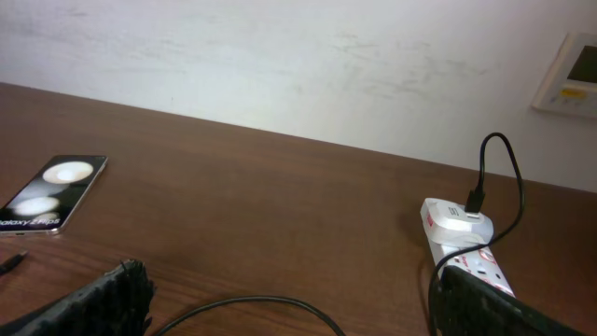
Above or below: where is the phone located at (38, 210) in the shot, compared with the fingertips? above
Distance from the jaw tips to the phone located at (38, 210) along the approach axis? 213 mm
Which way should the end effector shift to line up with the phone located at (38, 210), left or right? left
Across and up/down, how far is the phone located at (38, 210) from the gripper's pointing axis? 291 mm left, then 113 mm down
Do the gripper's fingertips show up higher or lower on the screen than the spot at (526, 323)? higher
